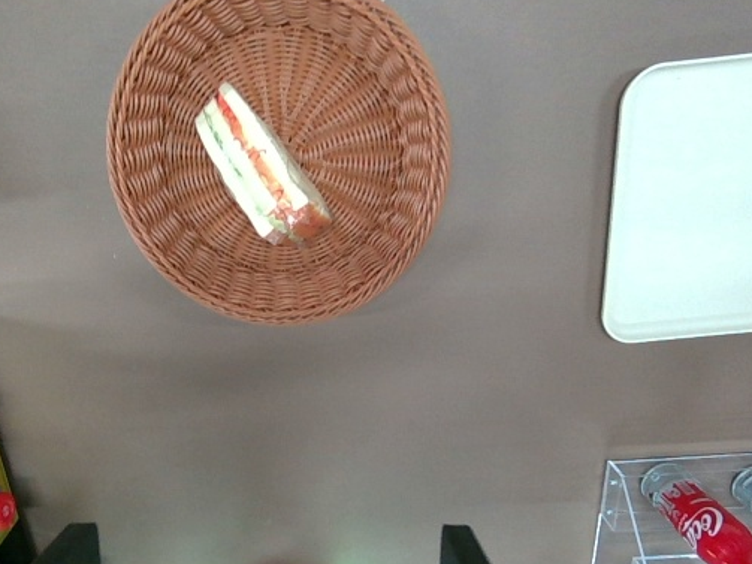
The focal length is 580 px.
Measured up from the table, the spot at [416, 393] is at 0 millimetres.
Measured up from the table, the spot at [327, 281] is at 30 millimetres.
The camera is 572 millimetres above the table.
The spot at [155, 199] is 29 millimetres above the table.
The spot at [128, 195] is 54 millimetres above the table.
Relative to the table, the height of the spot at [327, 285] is 33 millimetres.
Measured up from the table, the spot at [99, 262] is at 0 millimetres.
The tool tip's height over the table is 441 millimetres.
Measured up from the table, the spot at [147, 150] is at 28 millimetres.
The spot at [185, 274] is 48 millimetres above the table.
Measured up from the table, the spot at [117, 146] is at 57 millimetres.
